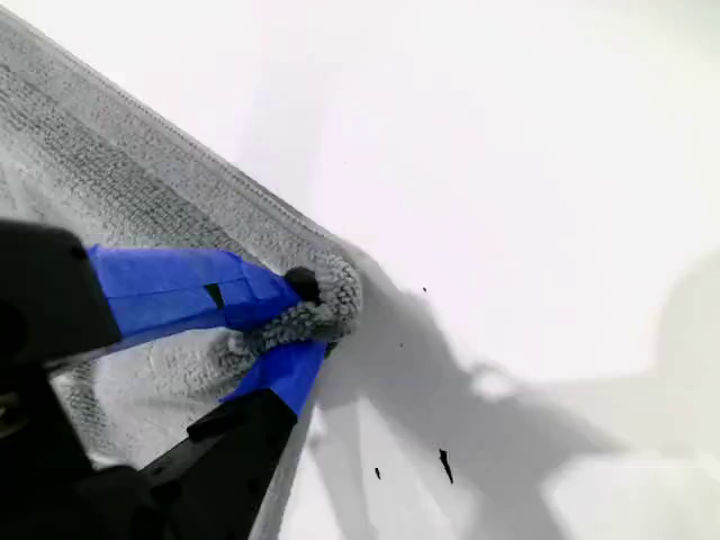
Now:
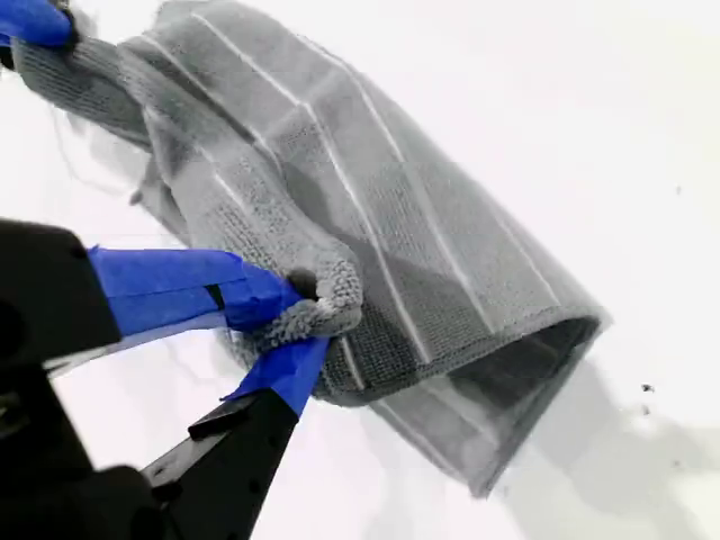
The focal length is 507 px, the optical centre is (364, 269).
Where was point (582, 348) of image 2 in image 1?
out of view
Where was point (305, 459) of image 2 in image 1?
out of view
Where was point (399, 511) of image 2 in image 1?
out of view
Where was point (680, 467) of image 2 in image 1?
out of view
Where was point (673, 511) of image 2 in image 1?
out of view
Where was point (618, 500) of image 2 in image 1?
out of view
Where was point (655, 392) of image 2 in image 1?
out of view
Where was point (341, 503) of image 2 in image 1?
out of view
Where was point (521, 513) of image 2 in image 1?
out of view
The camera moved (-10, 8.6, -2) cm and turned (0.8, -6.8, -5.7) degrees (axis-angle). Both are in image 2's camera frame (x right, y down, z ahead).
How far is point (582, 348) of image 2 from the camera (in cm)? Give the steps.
Match in image 1: out of view, so can't triangulate
Estimated depth ~ 20.0 cm
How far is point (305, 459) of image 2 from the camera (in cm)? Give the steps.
Match in image 1: out of view, so can't triangulate
Estimated depth ~ 29.7 cm
